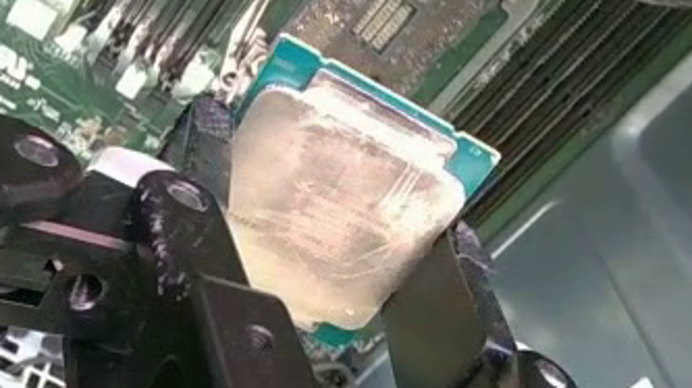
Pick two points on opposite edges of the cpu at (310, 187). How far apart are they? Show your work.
Actual span ≈ 4.0 cm
Edges: (231, 142), (422, 252)
Span in the image = sqrt((422 - 231)^2 + (252 - 142)^2) = 220 px
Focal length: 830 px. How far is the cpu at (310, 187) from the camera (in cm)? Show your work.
Distance from the camera = focal length * actual span / span in the image = 830 * 4.0 / 220 = 15.1 cm
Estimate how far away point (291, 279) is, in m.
0.154
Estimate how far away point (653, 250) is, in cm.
24.8
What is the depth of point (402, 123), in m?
0.139
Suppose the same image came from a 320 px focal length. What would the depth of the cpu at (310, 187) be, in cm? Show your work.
Distance from the camera = focal length * actual span / span in the image = 320 * 4.0 / 220 = 5.8 cm
